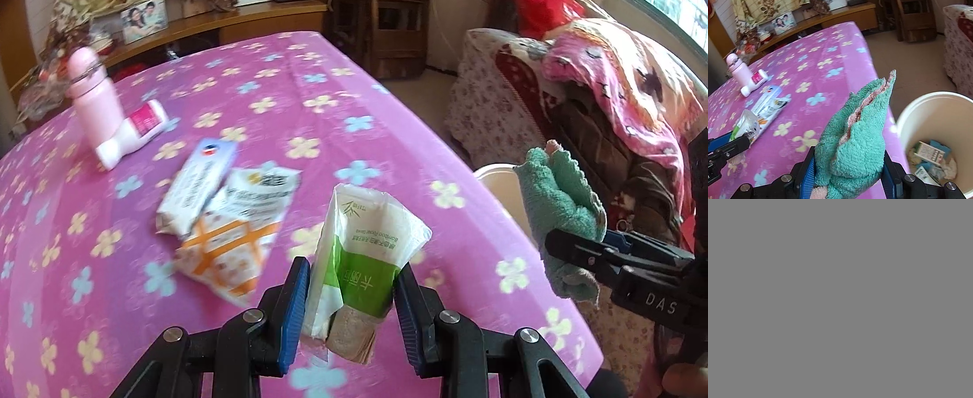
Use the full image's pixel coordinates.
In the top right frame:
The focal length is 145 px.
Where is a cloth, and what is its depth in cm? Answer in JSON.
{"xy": [857, 135], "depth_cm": 9.2}
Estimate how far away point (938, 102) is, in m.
0.325
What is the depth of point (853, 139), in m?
0.089
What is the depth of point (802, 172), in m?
0.082
